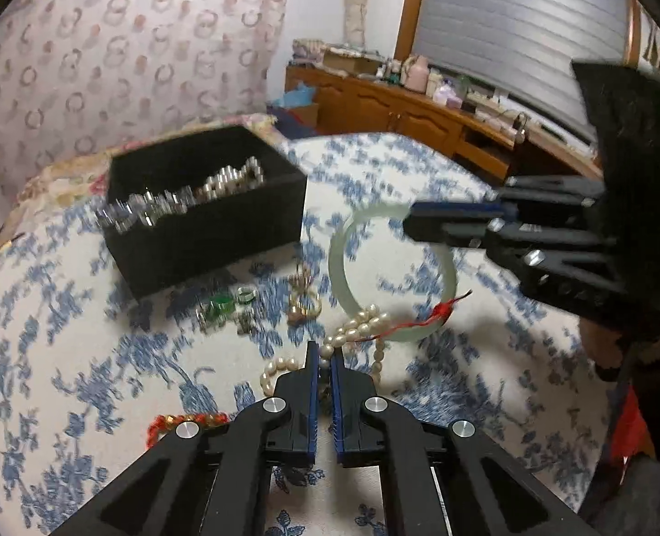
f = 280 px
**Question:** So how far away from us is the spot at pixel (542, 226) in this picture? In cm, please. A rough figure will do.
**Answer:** 13

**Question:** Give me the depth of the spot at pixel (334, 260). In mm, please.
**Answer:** 128

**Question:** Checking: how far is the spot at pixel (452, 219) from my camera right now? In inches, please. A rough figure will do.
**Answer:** 5

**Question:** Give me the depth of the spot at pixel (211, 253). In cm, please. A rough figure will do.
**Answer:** 17

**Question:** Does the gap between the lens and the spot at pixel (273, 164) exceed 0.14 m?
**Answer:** yes

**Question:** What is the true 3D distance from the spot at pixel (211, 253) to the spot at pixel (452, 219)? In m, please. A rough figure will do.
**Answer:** 0.14

